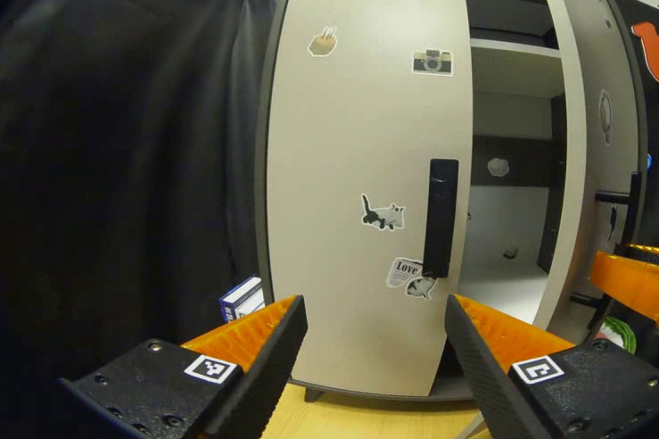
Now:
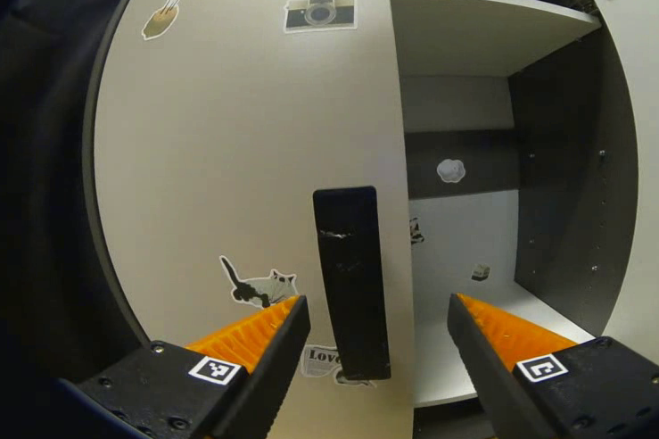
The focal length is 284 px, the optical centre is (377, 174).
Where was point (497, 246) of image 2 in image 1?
[527, 232]
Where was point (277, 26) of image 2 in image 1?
[407, 67]
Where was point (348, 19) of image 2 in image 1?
[448, 69]
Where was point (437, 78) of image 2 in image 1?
[496, 96]
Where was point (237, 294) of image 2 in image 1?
[366, 218]
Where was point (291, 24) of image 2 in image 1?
[415, 68]
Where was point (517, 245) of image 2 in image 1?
[543, 233]
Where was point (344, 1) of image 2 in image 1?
[446, 57]
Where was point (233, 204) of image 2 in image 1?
[375, 165]
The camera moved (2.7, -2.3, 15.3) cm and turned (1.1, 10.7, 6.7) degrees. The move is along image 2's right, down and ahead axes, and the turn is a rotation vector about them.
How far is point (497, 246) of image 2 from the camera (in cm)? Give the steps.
Same point in image 1: (527, 232)
Lens distortion: too large to triangulate
Depth ≈ 47.3 cm
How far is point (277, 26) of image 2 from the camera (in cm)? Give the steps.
Same point in image 1: (407, 67)
Lens distortion: too large to triangulate
Depth ≈ 15.4 cm
